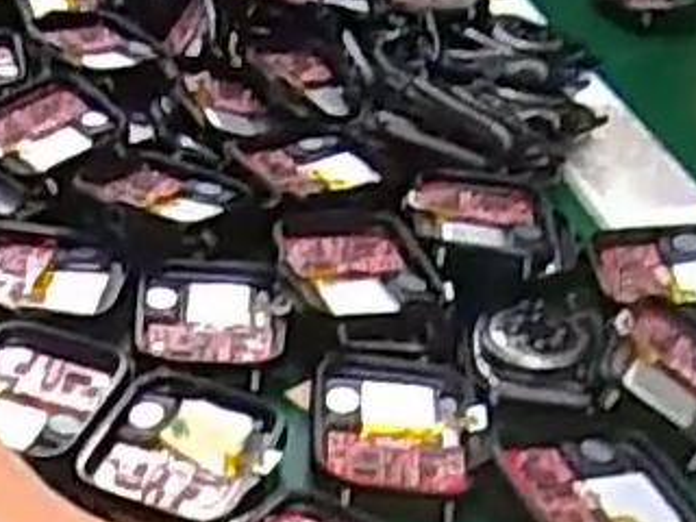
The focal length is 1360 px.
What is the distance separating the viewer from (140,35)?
442 mm

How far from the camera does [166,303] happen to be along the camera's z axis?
0.335 m

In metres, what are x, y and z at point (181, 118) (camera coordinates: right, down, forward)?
(-0.049, -0.042, 0.393)

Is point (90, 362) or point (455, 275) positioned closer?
point (90, 362)

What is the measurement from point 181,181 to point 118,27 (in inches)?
3.99

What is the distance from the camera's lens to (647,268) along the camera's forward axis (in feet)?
1.237

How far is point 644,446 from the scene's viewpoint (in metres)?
0.309

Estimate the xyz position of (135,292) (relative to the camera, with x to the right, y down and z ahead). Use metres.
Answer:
(-0.054, 0.008, 0.338)

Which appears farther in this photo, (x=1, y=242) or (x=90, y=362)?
(x=1, y=242)

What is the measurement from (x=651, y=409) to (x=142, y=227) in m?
0.132

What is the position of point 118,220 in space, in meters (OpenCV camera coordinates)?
(-0.060, -0.011, 0.351)

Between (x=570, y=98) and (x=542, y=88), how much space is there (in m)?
0.012

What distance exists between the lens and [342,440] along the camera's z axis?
30.1 centimetres

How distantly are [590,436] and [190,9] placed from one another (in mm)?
208

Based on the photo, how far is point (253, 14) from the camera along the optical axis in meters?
0.455

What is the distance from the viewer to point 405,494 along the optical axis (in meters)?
0.288

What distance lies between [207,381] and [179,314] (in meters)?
0.030

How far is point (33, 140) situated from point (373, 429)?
139 millimetres

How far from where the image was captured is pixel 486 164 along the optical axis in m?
0.384

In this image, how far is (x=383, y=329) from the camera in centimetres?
32.5
